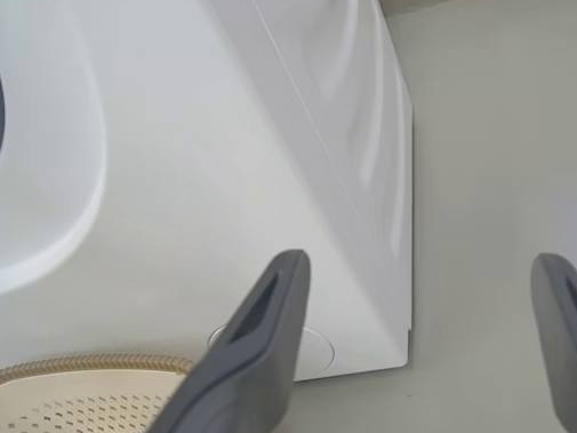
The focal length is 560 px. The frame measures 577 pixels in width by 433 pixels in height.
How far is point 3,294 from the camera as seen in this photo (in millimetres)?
489

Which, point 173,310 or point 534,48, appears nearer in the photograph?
point 173,310

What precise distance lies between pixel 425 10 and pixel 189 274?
0.763 meters

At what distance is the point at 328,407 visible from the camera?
0.533m

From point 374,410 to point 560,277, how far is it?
1.472ft

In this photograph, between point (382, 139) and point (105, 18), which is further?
point (382, 139)

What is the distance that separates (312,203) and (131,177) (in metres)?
0.111

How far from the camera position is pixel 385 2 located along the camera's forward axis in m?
0.993

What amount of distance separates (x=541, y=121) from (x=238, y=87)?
49.2 centimetres

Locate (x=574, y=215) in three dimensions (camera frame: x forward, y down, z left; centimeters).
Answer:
(54.8, 0.1, -29.2)

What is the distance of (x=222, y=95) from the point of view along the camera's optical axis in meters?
0.318

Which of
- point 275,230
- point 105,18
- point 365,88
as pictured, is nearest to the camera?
point 105,18

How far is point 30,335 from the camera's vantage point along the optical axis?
20.93 inches

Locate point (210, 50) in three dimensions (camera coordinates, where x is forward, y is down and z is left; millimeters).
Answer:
(299, -85, 39)

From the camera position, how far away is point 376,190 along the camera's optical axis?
1.655 feet

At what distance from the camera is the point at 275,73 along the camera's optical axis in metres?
0.342

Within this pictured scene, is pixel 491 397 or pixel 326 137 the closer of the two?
pixel 326 137

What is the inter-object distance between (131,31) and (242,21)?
5.6 centimetres

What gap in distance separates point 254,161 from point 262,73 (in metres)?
0.054

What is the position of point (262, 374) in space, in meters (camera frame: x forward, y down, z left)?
(0.084, 0.022, 0.003)

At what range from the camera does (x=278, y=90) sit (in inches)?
13.44

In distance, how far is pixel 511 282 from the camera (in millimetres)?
531

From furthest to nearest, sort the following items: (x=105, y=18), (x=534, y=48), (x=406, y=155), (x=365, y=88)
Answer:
1. (x=534, y=48)
2. (x=406, y=155)
3. (x=365, y=88)
4. (x=105, y=18)
